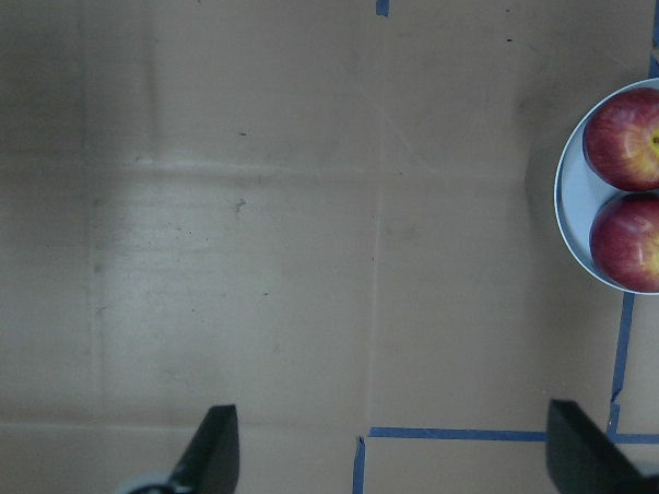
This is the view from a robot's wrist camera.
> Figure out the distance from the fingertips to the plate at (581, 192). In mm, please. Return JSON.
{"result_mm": 344}
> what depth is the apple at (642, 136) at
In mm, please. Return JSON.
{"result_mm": 367}
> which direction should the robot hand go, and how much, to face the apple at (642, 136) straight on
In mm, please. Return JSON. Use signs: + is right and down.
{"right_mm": 196, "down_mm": -106}
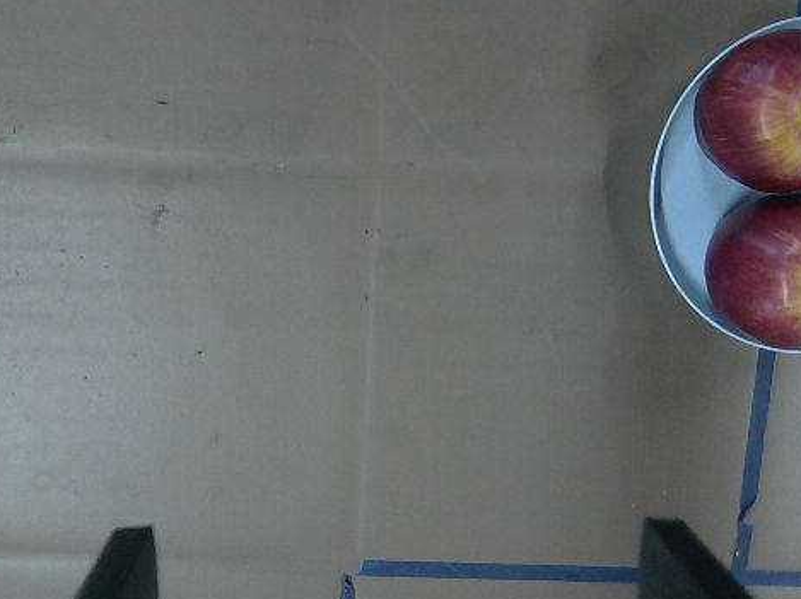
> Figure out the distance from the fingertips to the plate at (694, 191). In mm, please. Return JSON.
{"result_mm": 344}
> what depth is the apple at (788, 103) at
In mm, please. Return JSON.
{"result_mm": 367}
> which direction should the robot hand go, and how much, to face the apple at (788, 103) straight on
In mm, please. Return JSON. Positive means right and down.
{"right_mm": 196, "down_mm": -108}
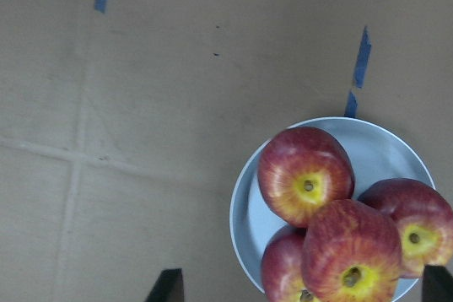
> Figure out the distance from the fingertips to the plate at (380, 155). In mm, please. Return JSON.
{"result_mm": 203}
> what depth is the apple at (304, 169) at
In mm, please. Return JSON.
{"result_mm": 280}
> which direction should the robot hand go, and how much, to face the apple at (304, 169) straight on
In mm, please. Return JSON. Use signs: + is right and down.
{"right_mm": 11, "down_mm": -20}
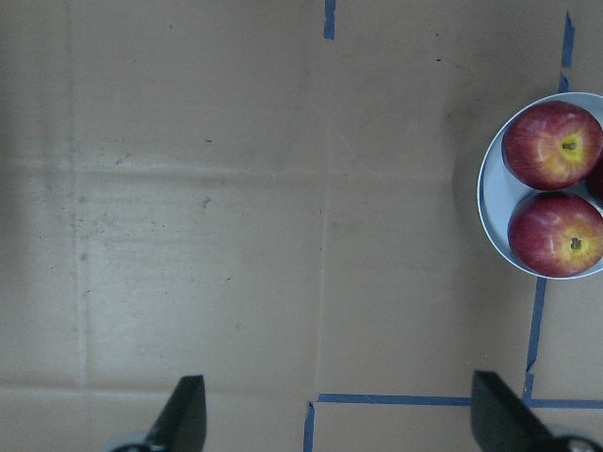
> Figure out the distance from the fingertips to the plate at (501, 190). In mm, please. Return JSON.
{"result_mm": 344}
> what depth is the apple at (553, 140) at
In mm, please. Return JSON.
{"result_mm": 367}
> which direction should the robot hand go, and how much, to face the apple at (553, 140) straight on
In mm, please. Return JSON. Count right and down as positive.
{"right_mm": 196, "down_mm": -109}
